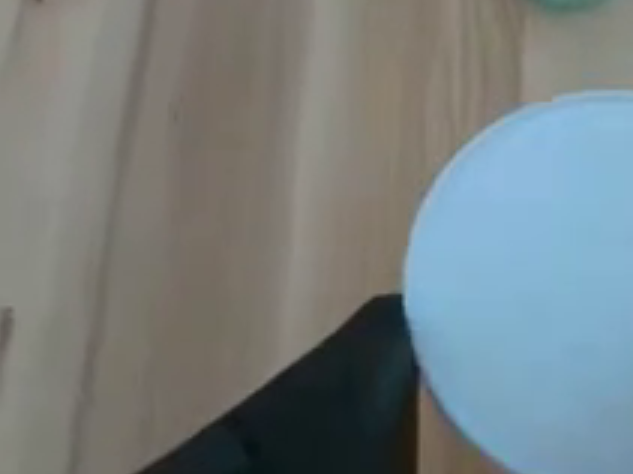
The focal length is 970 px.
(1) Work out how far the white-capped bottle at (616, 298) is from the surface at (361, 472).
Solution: 3.2 cm
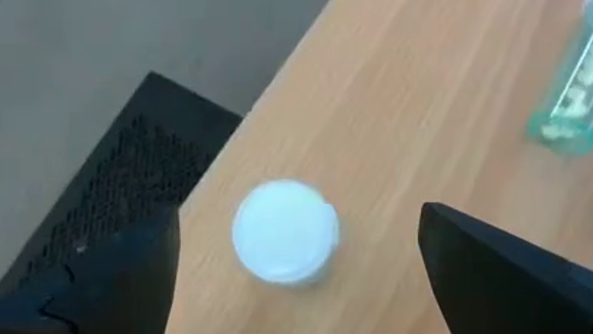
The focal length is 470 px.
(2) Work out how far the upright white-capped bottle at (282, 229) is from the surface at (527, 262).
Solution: 5.8 cm
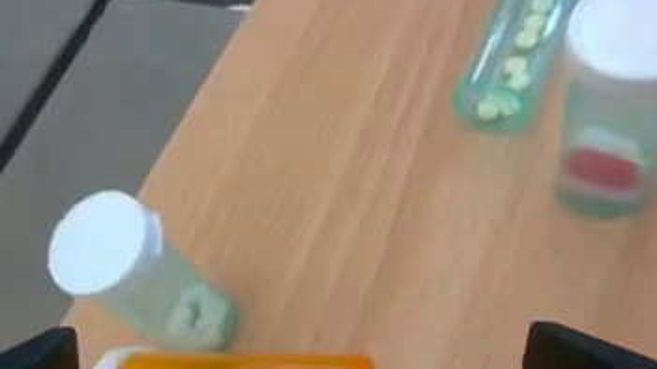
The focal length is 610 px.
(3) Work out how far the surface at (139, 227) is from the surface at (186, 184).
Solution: 7.9 cm
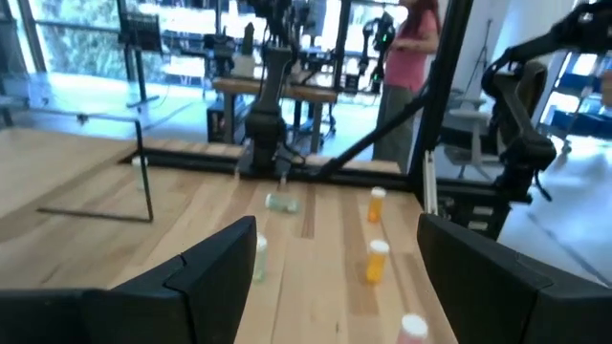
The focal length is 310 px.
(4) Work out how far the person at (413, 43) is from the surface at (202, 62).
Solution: 311.8 cm
